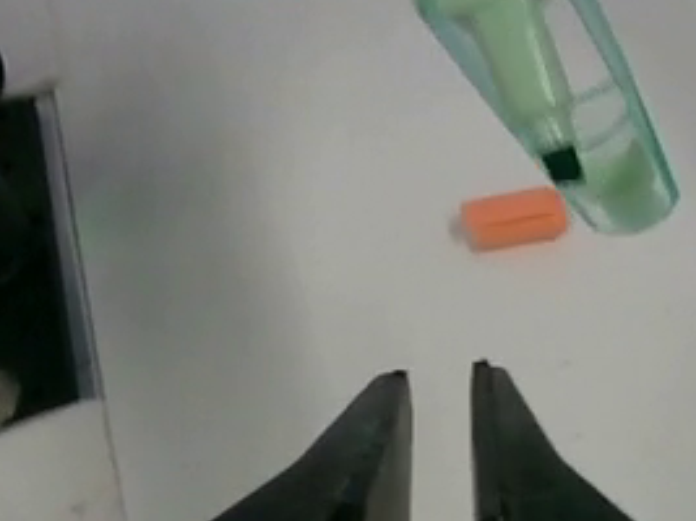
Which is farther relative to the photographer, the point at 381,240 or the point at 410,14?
the point at 410,14

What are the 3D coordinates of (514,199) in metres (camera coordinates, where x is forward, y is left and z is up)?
(0.447, -0.073, 0.027)

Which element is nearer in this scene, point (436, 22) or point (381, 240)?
point (436, 22)

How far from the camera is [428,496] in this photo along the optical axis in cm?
40.0

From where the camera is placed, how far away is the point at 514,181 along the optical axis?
0.473 metres

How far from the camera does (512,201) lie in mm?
447

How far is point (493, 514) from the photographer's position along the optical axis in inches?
3.61

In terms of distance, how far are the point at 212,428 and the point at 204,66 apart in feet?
0.696

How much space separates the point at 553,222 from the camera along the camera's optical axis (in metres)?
0.441

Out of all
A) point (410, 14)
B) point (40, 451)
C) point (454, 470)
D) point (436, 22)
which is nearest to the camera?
point (436, 22)

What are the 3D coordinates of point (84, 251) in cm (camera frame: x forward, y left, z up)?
(50.8, 12.3, 0.4)

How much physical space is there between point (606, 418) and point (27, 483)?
0.239m

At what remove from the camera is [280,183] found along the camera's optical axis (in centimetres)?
50.4

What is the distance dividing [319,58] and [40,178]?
0.499 ft

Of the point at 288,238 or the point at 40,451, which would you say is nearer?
the point at 40,451

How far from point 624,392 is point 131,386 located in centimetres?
21.1

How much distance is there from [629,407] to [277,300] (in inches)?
6.38

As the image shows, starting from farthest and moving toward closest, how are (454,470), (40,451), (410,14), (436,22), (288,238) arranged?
(410,14), (288,238), (40,451), (454,470), (436,22)

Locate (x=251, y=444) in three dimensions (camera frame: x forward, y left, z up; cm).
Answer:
(43.1, 3.8, -7.5)

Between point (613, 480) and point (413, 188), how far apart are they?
0.554ft

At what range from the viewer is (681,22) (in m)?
0.502

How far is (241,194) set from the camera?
50.5 centimetres

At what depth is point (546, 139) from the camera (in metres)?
0.167
